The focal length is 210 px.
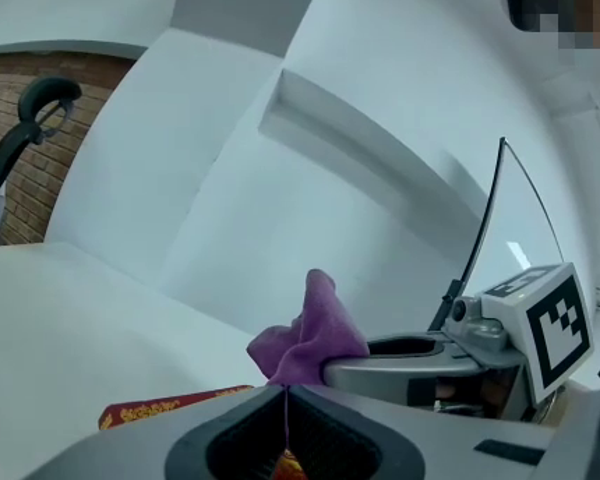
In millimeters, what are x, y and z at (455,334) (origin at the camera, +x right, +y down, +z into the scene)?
(128, 70, 140)

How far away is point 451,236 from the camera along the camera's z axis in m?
0.875

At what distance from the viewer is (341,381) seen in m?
0.111

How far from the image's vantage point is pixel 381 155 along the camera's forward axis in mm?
756

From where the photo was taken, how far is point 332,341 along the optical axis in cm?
13.2

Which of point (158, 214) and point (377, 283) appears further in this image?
point (377, 283)

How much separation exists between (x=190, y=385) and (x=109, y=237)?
17.38 inches

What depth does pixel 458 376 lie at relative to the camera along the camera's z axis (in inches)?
3.57

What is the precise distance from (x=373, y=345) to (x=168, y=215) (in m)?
0.503

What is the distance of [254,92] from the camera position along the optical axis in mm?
514

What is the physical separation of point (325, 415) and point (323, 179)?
0.741m

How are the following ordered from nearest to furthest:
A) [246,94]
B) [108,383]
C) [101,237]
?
[108,383] → [101,237] → [246,94]

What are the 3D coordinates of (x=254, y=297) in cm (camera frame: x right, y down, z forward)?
(-15.3, 19.4, 68.0)

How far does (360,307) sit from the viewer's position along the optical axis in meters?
0.766

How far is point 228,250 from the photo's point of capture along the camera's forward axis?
2.185 feet

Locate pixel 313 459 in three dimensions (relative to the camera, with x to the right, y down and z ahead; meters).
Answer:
(0.008, 0.093, 0.061)

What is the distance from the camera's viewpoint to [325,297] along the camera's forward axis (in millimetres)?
157

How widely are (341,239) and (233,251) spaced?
14.77 inches

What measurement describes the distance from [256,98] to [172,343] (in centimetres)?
60.4

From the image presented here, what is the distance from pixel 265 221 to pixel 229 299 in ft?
0.953

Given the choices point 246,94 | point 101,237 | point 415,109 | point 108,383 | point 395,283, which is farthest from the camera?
point 395,283

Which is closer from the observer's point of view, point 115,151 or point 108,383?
point 108,383

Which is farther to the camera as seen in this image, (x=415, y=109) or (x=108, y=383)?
(x=415, y=109)
